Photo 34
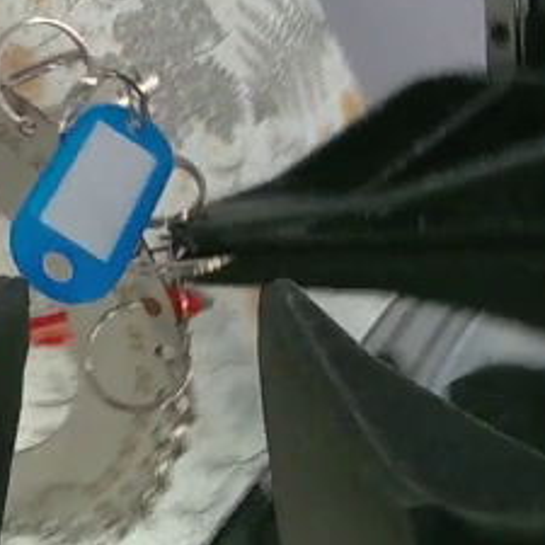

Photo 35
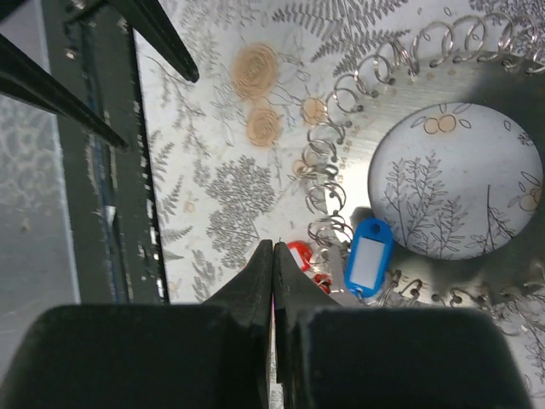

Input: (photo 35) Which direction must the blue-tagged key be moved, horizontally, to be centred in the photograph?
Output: left
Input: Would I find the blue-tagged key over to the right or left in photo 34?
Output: left
